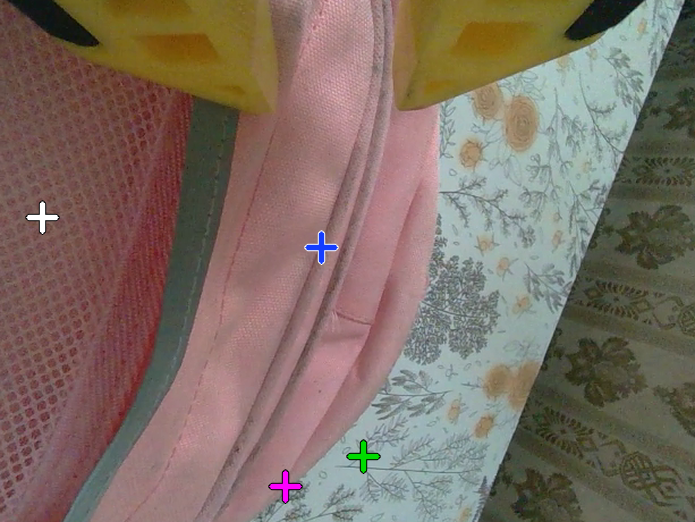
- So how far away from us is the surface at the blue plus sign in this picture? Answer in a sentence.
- The surface at the blue plus sign is at a depth of 12.5cm.
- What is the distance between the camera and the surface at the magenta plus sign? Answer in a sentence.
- From the viewpoint of this photo, the surface at the magenta plus sign is 17.7cm away.
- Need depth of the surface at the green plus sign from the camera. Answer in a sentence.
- From the viewpoint of this photo, the surface at the green plus sign is 29.8cm away.
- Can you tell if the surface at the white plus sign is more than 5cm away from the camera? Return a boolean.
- true
